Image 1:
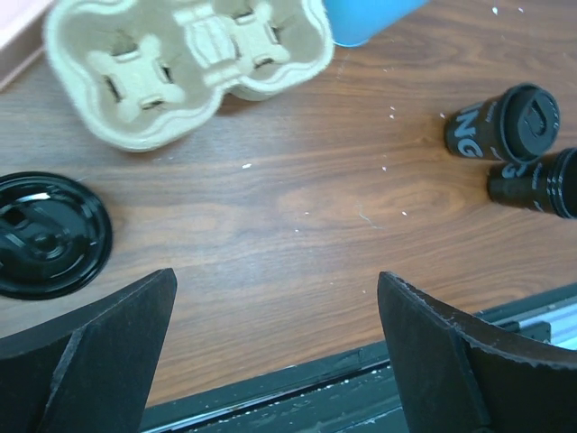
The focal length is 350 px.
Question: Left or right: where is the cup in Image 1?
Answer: right

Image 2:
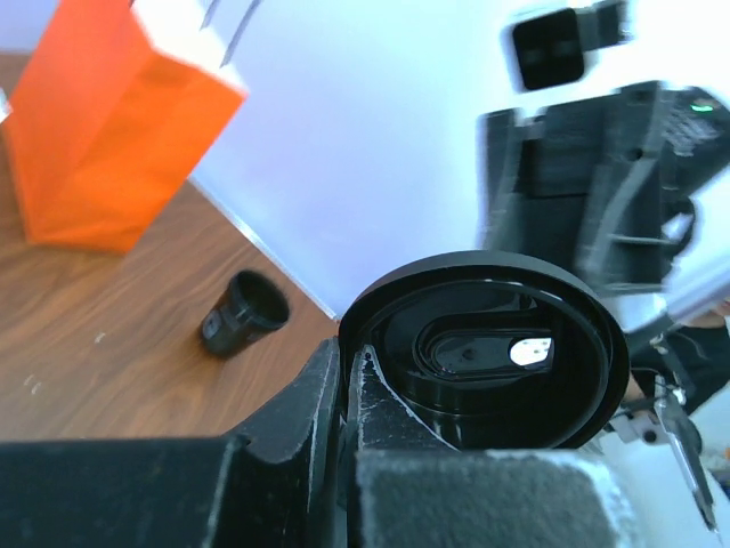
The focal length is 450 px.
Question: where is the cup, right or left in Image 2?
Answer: left

